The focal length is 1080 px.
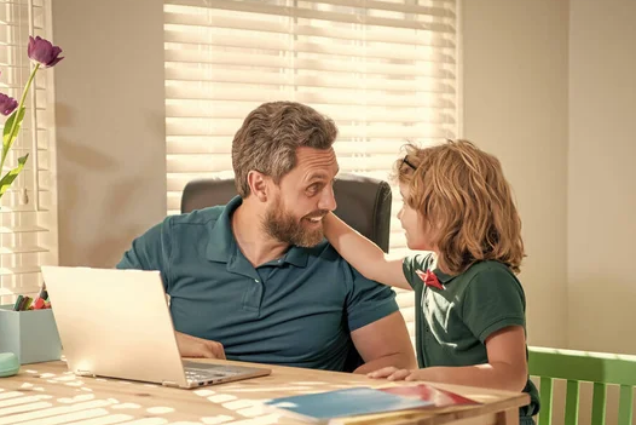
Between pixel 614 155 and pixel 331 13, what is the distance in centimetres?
129

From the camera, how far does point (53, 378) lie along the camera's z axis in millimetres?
1998

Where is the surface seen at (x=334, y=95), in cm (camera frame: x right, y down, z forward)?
(5, -39, 361)

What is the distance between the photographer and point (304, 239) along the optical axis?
243 centimetres

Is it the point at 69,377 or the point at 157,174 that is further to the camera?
the point at 157,174

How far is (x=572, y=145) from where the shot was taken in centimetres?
426

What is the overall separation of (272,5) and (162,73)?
0.53 meters

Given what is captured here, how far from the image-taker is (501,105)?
13.3 ft

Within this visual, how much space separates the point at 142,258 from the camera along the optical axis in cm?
256

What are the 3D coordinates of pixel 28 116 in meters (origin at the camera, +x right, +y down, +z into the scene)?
(-0.75, -0.25, 2.78)

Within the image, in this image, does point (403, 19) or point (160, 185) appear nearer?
point (160, 185)

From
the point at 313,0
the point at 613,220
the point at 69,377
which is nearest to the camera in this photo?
the point at 69,377

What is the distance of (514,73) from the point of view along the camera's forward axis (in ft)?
13.5

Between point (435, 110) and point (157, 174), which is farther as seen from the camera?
point (435, 110)

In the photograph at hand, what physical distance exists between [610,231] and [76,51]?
2.26 metres

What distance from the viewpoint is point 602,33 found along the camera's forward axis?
13.6ft

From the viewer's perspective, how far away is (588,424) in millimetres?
4248

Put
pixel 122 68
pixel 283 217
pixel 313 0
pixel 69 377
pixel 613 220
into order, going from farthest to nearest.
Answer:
pixel 613 220 > pixel 313 0 > pixel 122 68 > pixel 283 217 > pixel 69 377

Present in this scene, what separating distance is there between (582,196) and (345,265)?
6.65ft

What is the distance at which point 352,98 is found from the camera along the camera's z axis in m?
3.67

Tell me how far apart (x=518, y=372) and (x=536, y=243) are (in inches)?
85.6

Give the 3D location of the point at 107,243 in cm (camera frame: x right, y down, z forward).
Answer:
(-56, 8, 288)

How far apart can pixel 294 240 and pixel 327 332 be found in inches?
8.6
